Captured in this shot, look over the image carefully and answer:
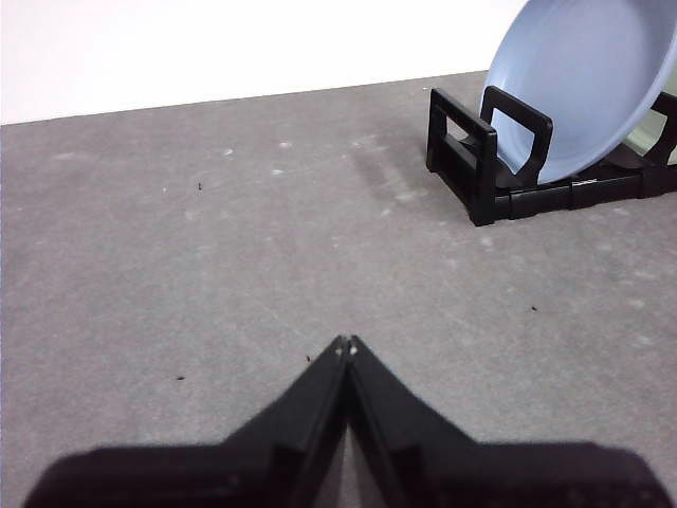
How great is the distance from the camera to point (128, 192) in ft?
1.52

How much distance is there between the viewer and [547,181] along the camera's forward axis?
37.7cm

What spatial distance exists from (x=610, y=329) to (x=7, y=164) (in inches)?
23.83

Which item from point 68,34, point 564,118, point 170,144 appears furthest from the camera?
point 68,34

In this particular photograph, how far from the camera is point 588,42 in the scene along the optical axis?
39.7 cm

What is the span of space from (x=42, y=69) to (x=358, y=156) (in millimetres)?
442

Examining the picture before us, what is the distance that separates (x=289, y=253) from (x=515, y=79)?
28.0cm

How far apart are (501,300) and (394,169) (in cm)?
21.2

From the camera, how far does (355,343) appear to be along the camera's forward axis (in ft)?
0.41

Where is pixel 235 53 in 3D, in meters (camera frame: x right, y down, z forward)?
(-0.154, -0.279, 0.669)

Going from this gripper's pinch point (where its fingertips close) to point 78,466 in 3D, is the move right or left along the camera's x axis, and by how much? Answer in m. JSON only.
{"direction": "left", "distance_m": 0.031}

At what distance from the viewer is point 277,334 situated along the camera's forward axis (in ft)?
0.96

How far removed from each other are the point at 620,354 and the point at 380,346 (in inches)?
5.24

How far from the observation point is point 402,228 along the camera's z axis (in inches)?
15.32

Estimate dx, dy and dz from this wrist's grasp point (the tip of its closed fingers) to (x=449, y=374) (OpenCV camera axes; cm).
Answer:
(5.5, 3.6, 14.1)

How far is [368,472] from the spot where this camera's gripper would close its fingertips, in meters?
0.03

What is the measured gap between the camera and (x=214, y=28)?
646 mm

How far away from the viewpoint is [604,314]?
0.29 meters

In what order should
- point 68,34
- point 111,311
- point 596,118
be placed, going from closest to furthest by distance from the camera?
point 111,311 < point 596,118 < point 68,34

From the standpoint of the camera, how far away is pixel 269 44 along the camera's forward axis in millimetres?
673

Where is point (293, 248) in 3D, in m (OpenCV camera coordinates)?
(-0.041, -0.005, 0.372)

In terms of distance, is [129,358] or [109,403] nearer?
[109,403]

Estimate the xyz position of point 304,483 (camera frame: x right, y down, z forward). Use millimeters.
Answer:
(-7, 35, 74)

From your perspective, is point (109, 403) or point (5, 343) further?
point (5, 343)

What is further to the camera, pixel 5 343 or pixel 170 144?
pixel 170 144

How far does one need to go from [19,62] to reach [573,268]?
68.9cm

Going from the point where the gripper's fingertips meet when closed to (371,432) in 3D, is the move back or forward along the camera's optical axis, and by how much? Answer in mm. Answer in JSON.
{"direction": "back", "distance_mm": 37}
